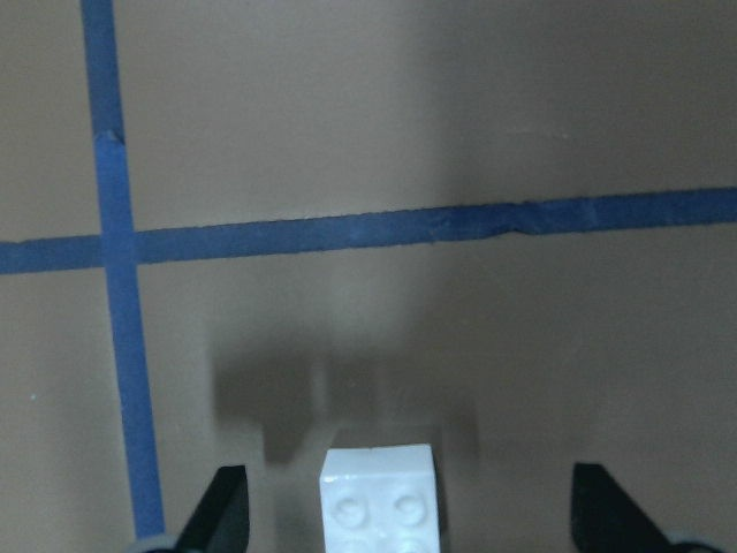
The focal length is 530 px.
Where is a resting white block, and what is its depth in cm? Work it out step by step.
Pixel: (377, 490)
Opposite edges: (321, 504), (436, 498)
Apparent size = sqrt((436 - 321)^2 + (504 - 498)^2) = 115 px
Real size ≈ 3.2 cm
Depth = focal length * real size / apparent size = 530 * 3.2 / 115 = 14.7 cm
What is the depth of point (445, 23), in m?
0.16
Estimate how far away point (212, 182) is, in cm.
16.7
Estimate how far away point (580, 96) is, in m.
0.16
